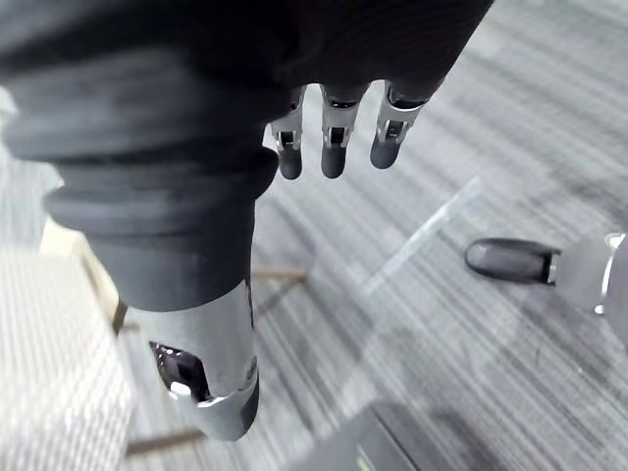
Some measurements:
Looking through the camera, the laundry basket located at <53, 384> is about 327 millimetres away.
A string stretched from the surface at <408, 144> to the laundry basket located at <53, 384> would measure 692 millimetres.
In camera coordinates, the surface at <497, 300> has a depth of 509 millimetres.
